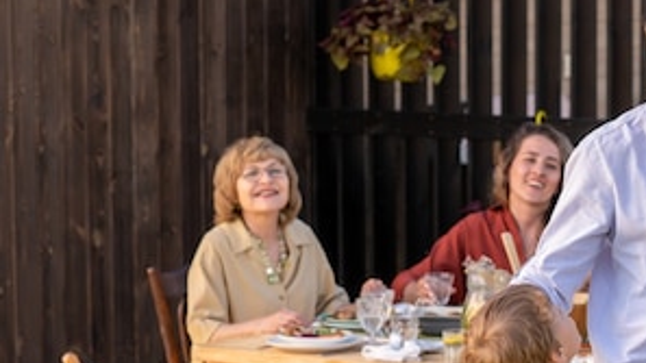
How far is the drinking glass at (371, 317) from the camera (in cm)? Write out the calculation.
Edge pixels: (374, 290), (374, 340)
Real size ~ 13.3 cm
Size in the image = 340 - 290 = 50 px
Focal length ~ 3530 px
Depth = focal length * real size / size in the image = 3530 * 13.3 / 50 = 939.0 cm
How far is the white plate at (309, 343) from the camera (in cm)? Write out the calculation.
Edge pixels: (265, 344), (364, 342)
Real size ~ 26.3 cm
Size in the image = sqrt((364 - 265)**2 + (344 - 342)**2) = 99 px
Depth = focal length * real size / size in the image = 3530 * 26.3 / 99 = 937.8 cm
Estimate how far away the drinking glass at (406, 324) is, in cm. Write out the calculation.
Edge pixels: (404, 303), (404, 342)
Real size ~ 10.3 cm
Size in the image = 342 - 303 = 39 px
Depth = focal length * real size / size in the image = 3530 * 10.3 / 39 = 932.3 cm
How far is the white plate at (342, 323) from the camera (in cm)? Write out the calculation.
Edge pixels: (314, 324), (361, 325)
Real size ~ 13.1 cm
Size in the image = sqrt((361 - 314)**2 + (325 - 324)**2) = 47 px
Depth = focal length * real size / size in the image = 3530 * 13.1 / 47 = 983.9 cm
